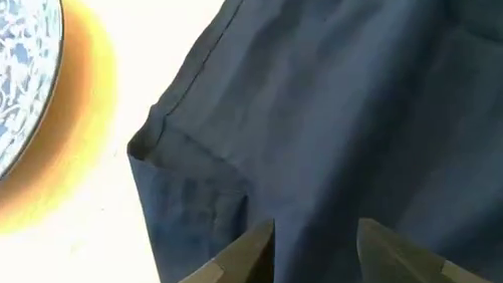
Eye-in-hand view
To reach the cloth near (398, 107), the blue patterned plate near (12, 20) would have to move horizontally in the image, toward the right.
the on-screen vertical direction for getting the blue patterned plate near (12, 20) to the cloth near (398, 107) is down
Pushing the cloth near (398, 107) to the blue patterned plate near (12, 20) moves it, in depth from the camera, farther
